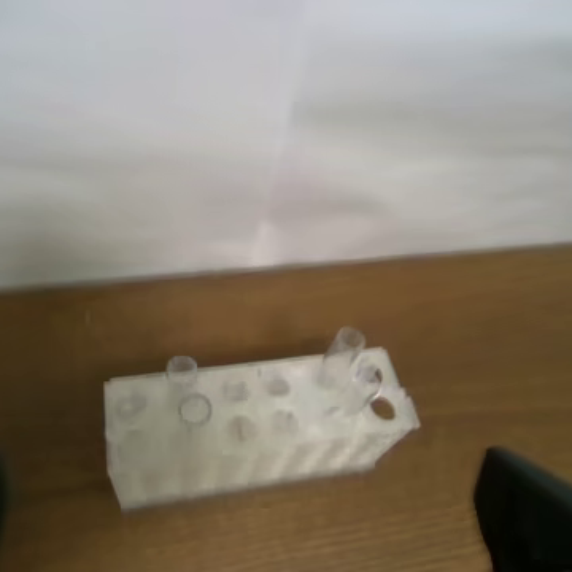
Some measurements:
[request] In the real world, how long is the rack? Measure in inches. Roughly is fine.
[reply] 7 inches
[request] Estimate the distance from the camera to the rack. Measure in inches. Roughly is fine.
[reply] 12 inches
